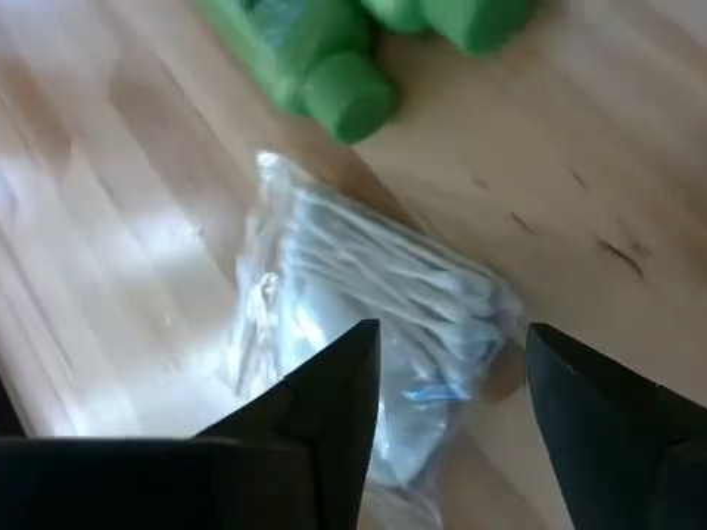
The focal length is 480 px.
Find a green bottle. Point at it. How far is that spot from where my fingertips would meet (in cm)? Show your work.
Where the fingertips would meet: pixel (455, 353), depth ~ 11.0 cm
Green bottle: pixel (477, 22), depth ~ 10.4 cm
Forward = object depth - fingertip depth = 10.4 - 11.0 = -0.6 cm
Right of the fingertips ~ 0.4 cm
Down from the fingertips ~ -7.3 cm
Total distance = sqrt(forward**2 + right**2 + down**2) = sqrt((-0.6)**2 + 0.4**2 + (-7.3)**2) = 7.3 cm
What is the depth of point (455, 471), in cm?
15.2
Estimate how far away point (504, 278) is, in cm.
13.3
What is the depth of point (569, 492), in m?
0.084
